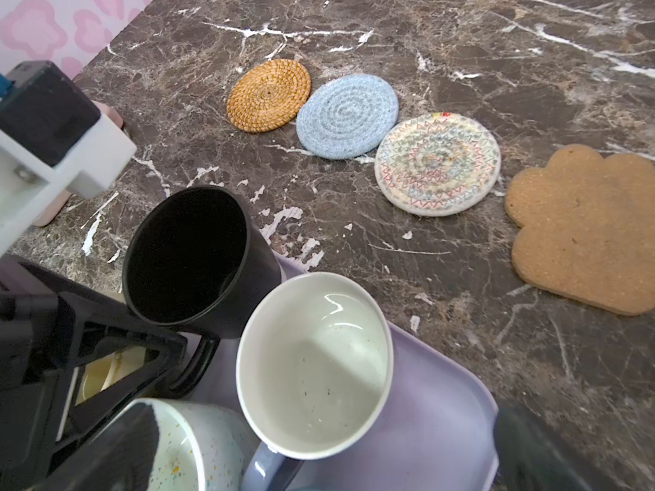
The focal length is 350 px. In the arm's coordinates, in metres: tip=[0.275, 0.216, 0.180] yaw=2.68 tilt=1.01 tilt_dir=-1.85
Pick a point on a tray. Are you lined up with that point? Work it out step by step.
Tray: pixel (421, 464)
Where the gripper would land if lowered vertically: (368, 425)
Error right in the picture ≈ 0.020 m
Error up in the picture ≈ -0.019 m
Picture right, in the arm's axes = (cos(yaw), sin(yaw)) = (cos(2.68), sin(2.68)) = (-0.895, 0.445)
Picture up, in the arm's axes = (-sin(yaw), cos(yaw)) = (-0.445, -0.895)
Move = error right * picture right + error up * picture up = 0.020 * (-0.895, 0.445) + (-0.019) * (-0.445, -0.895) = (-0.009, 0.026) m
New position = tip + move = (0.275, 0.216) + (-0.009, 0.026) = (0.266, 0.242) m
Distance to move = sqrt((-0.009)^2 + 0.026^2) = 0.028 m
Lined up (within 0.02 m)? 0.028 >= 0.02, so no
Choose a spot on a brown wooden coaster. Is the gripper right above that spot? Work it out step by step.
Brown wooden coaster: pixel (269, 95)
Where the gripper would land if lowered vertically: (368, 425)
Error right in the picture ≈ -0.107 m
Error up in the picture ≈ 0.321 m
Picture right, in the arm's axes = (cos(yaw), sin(yaw)) = (cos(2.68), sin(2.68)) = (-0.895, 0.445)
Picture up, in the arm's axes = (-sin(yaw), cos(yaw)) = (-0.445, -0.895)
Move = error right * picture right + error up * picture up = -0.107 * (-0.895, 0.445) + 0.321 * (-0.445, -0.895) = (-0.047, -0.335) m
New position = tip + move = (0.275, 0.216) + (-0.047, -0.335) = (0.228, -0.119) m
Distance to move = sqrt((-0.047)^2 + (-0.335)^2) = 0.338 m
Lined up (within 0.02 m)? 0.338 >= 0.02, so no
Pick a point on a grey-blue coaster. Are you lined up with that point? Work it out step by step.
Grey-blue coaster: pixel (348, 115)
Where the gripper would land if lowered vertically: (368, 425)
Error right in the picture ≈ -0.014 m
Error up in the picture ≈ 0.266 m
Picture right, in the arm's axes = (cos(yaw), sin(yaw)) = (cos(2.68), sin(2.68)) = (-0.895, 0.445)
Picture up, in the arm's axes = (-sin(yaw), cos(yaw)) = (-0.445, -0.895)
Move = error right * picture right + error up * picture up = -0.014 * (-0.895, 0.445) + 0.266 * (-0.445, -0.895) = (-0.106, -0.244) m
New position = tip + move = (0.275, 0.216) + (-0.106, -0.244) = (0.169, -0.028) m
Distance to move = sqrt((-0.106)^2 + (-0.244)^2) = 0.266 m
Lined up (within 0.02 m)? 0.266 >= 0.02, so no
